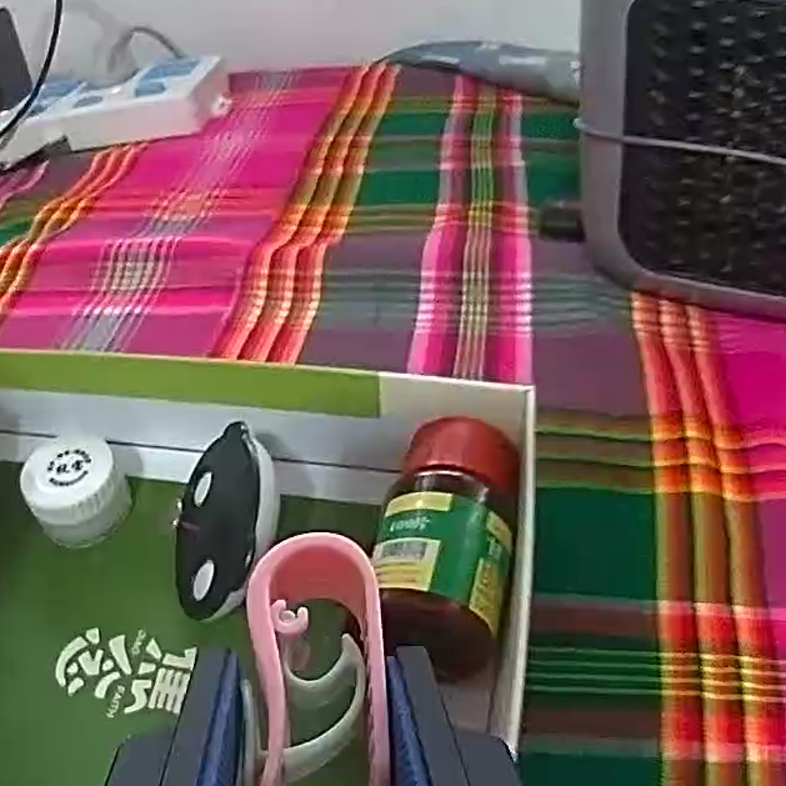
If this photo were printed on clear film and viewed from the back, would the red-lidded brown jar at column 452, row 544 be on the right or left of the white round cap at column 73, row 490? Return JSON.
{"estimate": "left"}

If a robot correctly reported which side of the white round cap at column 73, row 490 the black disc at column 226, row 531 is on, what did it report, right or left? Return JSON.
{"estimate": "right"}

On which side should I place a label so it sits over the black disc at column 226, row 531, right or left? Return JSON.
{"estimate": "left"}

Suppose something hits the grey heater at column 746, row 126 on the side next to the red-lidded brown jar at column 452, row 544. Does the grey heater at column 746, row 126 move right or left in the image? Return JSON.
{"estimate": "right"}

